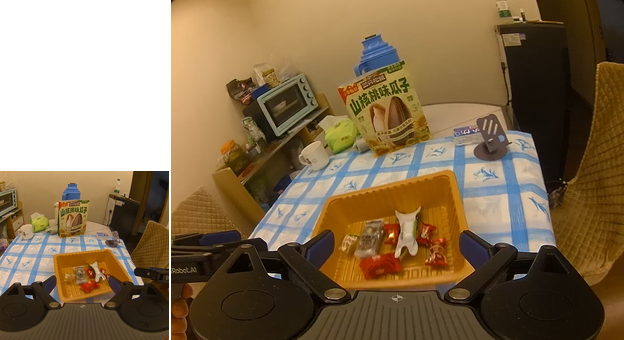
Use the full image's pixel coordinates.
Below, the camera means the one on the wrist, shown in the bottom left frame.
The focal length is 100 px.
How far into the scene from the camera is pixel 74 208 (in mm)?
522

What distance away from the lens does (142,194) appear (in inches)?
74.23

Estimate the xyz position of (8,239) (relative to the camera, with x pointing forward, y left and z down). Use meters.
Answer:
(0.934, 0.960, -0.199)

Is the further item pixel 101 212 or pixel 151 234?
pixel 101 212

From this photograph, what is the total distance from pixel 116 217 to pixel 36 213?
785 millimetres

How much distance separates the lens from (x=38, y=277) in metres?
0.372

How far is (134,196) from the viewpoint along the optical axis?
2.002m

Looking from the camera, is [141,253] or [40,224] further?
[141,253]

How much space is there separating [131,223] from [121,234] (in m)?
0.183

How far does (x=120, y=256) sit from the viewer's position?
54.7 centimetres

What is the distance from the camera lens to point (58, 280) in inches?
12.03

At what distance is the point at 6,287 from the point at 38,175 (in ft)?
4.253

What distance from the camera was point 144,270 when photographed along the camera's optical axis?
0.541 ft

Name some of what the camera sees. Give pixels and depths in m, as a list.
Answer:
- white mug (26, 231): 0.524 m
- big green sunflower-seed bag (72, 219): 0.566 m
- grey packet (80, 275): 0.388 m
- padded chair (154, 249): 0.713 m
- orange plastic tray (64, 260): 0.416 m
- blue thermos (71, 192): 0.541 m

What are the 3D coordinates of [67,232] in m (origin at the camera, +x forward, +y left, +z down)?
(0.611, 0.109, -0.152)

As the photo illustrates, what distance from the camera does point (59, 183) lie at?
0.934 meters

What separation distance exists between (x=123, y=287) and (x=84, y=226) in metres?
0.610

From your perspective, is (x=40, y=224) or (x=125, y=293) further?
(x=40, y=224)
